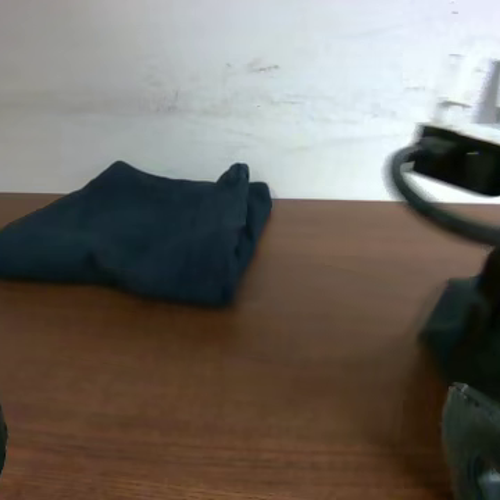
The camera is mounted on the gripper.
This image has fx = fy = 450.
[request] Compute the depth of the black fabric near column 152, row 235 in camera coordinates.
A) 32.1 cm
B) 47.4 cm
C) 21.7 cm
[reply] B) 47.4 cm
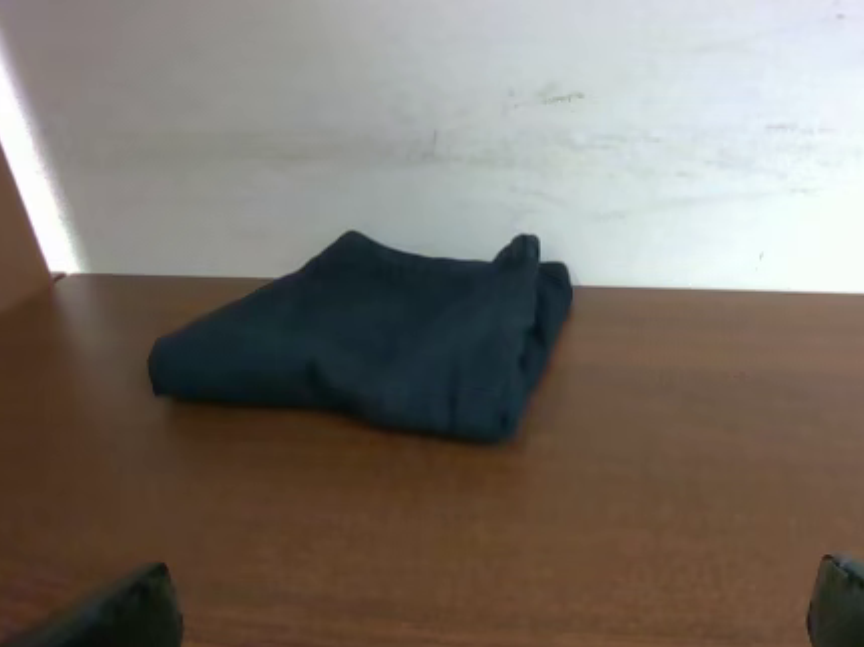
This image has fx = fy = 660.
[request] Compute the depth of the black fabric near column 398, row 338 in camera coordinates.
A) 94.8 cm
B) 47.5 cm
C) 189.2 cm
[reply] B) 47.5 cm
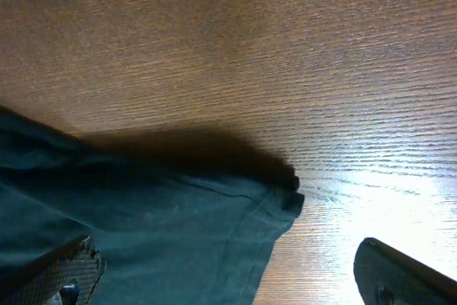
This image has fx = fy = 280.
[request] Compute the depth of the dark garment near column 185, row 227 in camera coordinates.
A) 13.2 cm
B) 8.5 cm
C) 20.4 cm
D) 5.5 cm
[reply] C) 20.4 cm
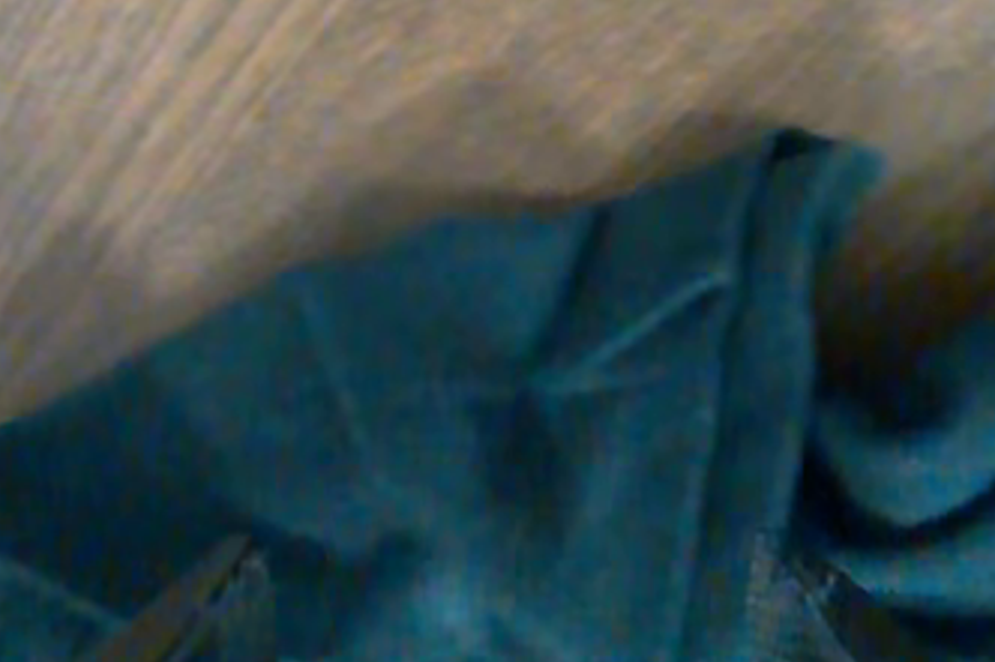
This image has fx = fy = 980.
[request] Compute the depth of the dark garment near column 504, row 417 in camera coordinates.
A) 7.1 cm
B) 14.3 cm
C) 29.1 cm
D) 3.5 cm
[reply] B) 14.3 cm
